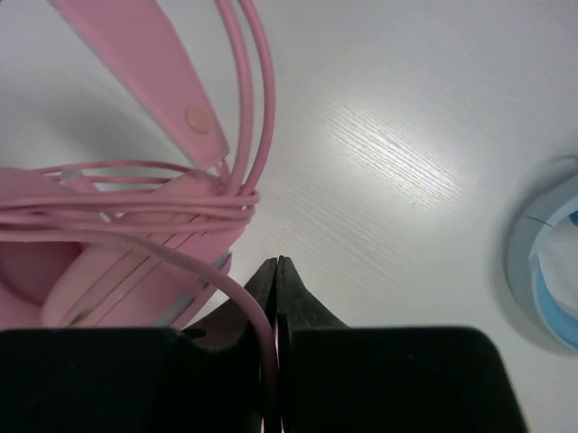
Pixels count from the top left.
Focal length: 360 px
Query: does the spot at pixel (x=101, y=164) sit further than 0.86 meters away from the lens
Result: No
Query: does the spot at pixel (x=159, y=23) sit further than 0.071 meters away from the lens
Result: Yes
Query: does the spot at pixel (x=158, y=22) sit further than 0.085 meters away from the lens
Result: Yes
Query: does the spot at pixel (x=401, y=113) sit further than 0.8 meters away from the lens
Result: No
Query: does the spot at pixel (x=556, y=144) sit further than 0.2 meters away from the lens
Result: Yes
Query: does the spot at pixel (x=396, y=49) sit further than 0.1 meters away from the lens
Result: Yes
